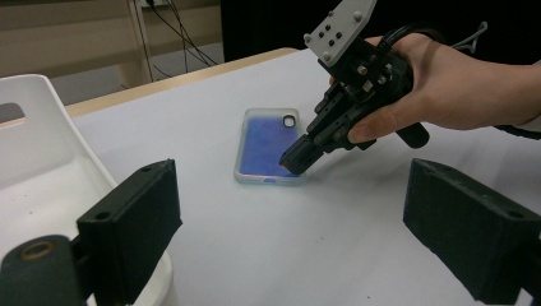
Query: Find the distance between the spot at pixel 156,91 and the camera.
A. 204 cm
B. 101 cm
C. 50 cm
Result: C
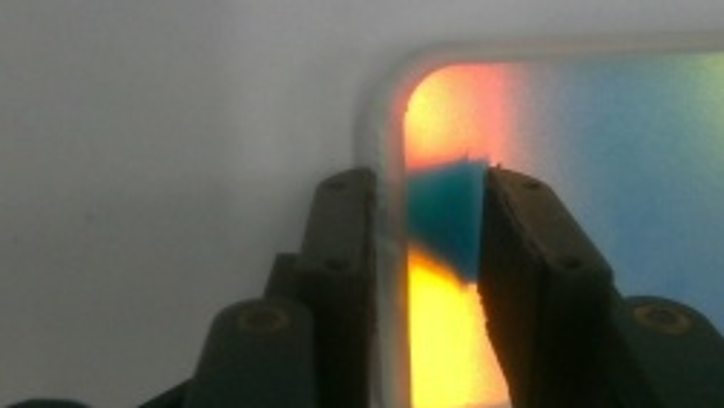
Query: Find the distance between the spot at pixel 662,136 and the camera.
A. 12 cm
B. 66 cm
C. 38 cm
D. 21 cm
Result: A
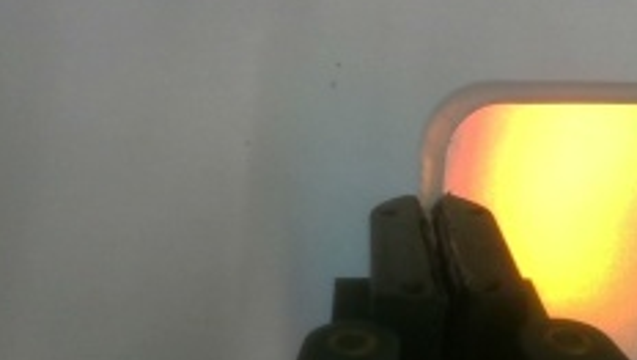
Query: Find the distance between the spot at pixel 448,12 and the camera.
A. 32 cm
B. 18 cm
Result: B
